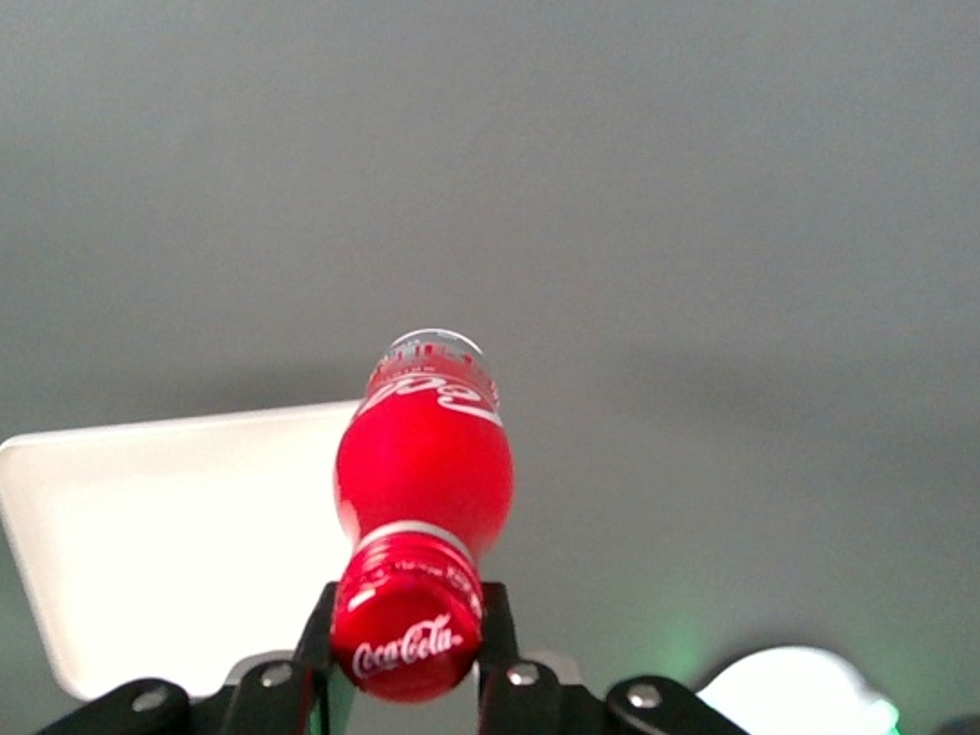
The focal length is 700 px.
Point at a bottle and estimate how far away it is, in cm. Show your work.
Location: (423, 472)
Edges: (339, 515), (507, 517)
Size in the image = √((507 - 339)² + (517 - 515)²) = 168 px
Real size ≈ 3.8 cm
Distance from the camera = focal length × real size / size in the image = 700 × 3.8 / 168 = 15.8 cm
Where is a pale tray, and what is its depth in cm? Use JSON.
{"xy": [163, 526], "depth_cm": 59.1}
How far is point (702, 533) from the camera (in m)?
0.564
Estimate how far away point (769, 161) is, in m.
0.460
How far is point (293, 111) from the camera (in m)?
0.468
